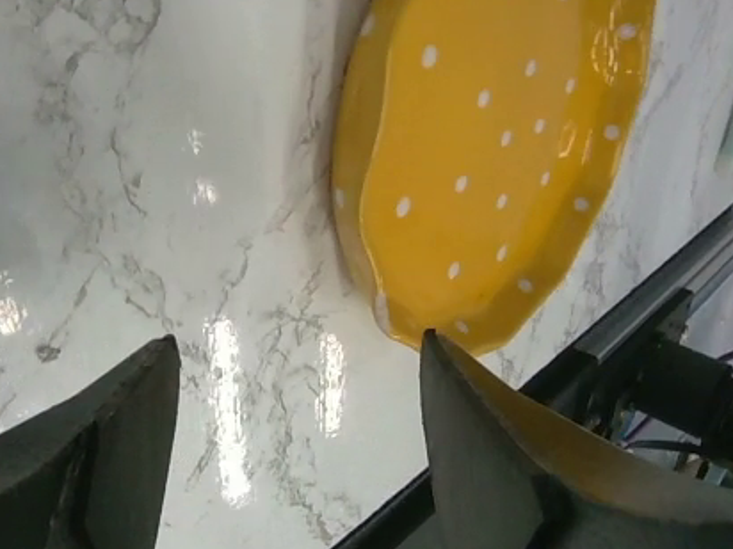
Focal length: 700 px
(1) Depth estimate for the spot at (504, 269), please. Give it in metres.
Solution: 0.320 metres
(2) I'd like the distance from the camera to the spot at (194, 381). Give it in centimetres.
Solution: 21.0 centimetres
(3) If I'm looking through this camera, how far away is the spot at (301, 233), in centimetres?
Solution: 22.4 centimetres
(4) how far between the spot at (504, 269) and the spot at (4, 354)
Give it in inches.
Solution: 8.7 inches
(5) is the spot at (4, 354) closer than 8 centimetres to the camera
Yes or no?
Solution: no
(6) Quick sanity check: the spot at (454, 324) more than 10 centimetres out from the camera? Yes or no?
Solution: yes
